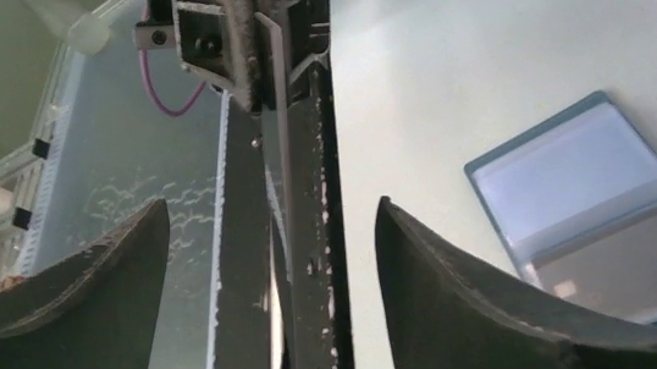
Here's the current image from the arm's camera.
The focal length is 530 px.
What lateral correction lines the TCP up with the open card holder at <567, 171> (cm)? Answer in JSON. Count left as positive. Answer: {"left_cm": -18.6}
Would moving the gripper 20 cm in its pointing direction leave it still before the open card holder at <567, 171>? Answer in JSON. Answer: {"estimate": false}
